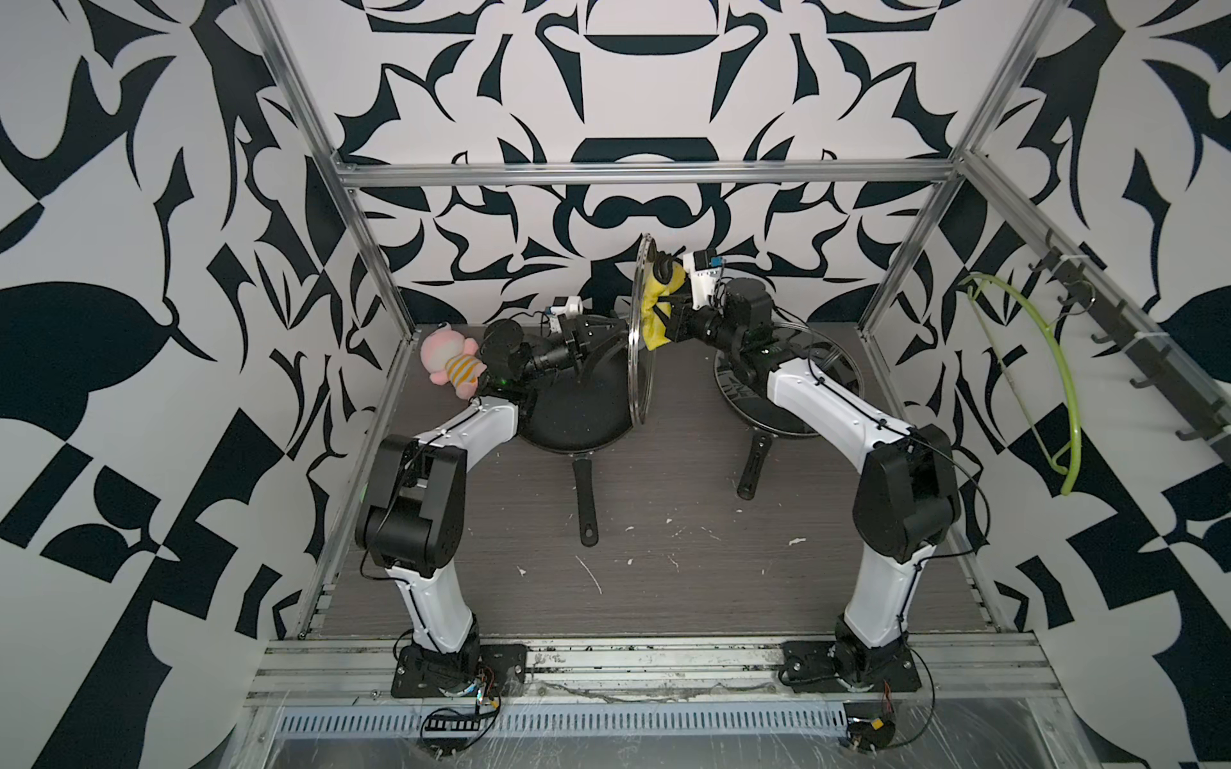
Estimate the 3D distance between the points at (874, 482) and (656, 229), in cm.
73.1
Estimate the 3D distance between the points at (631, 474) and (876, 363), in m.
0.715
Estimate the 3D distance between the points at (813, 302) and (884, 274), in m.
0.167
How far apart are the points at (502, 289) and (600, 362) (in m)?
0.526
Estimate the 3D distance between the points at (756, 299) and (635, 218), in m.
0.482
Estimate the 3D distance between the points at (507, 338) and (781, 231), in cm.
70.9
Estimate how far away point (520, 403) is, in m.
0.708
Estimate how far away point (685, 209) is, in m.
1.035
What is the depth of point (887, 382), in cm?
118.9
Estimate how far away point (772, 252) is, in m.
1.122
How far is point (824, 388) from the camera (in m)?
0.601
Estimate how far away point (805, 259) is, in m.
1.137
